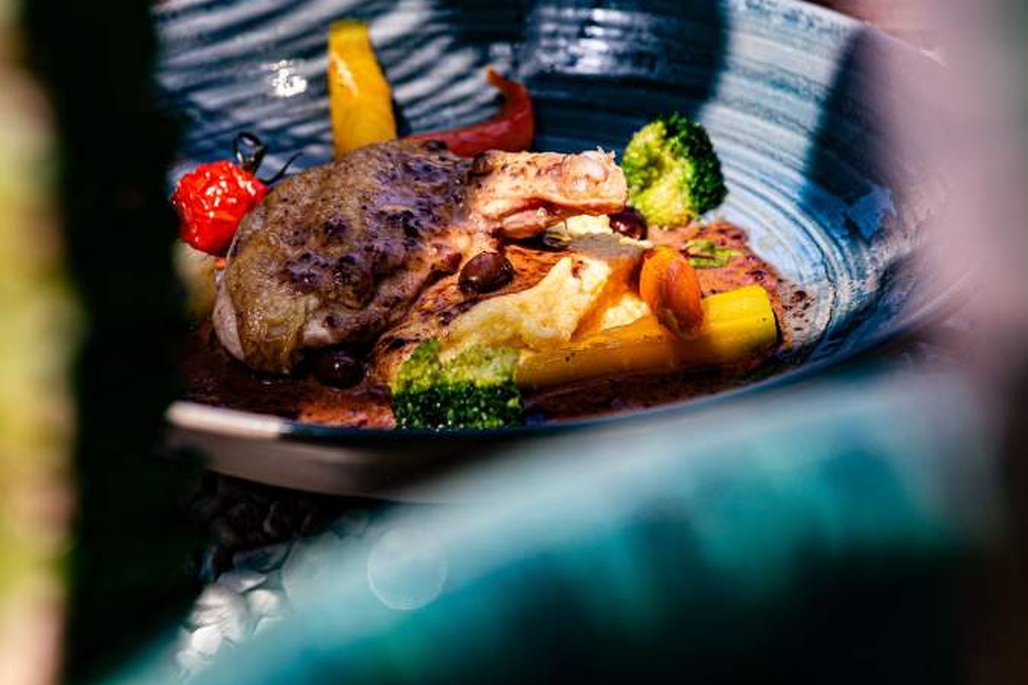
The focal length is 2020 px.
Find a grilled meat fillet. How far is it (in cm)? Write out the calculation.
Position in the image: (384, 238)
Edges: (213, 308), (600, 152)
Span in pixels = √((600 − 213)² + (308 − 152)²) = 417 px
Physical span ≈ 13.5 cm
Depth = focal length × physical span ÷ span in pixels = 2020 × 13.5 ÷ 417 = 65.4 cm
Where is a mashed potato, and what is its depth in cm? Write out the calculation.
Position in the image: (559, 299)
Edges: (443, 352), (643, 253)
Span in pixels = √((643 − 443)² + (352 − 253)²) = 223 px
Physical span ≈ 6.9 cm
Depth = focal length × physical span ÷ span in pixels = 2020 × 6.9 ÷ 223 = 62.5 cm
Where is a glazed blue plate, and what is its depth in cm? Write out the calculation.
Position in the image: (584, 102)
Edges: (181, 121), (937, 187)
Span in pixels = √((937 − 181)² + (187 − 121)²) = 759 px
Physical span ≈ 28.3 cm
Depth = focal length × physical span ÷ span in pixels = 2020 × 28.3 ÷ 759 = 75.3 cm
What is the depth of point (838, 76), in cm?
70.6
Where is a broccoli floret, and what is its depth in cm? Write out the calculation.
Position in the image: (457, 388)
Edges: (392, 391), (517, 385)
Span in pixels = √((517 − 392)² + (391 − 385)²) = 125 px
Physical span ≈ 3.6 cm
Depth = focal length × physical span ÷ span in pixels = 2020 × 3.6 ÷ 125 = 58.2 cm
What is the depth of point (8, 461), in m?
0.326
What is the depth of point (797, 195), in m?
0.700
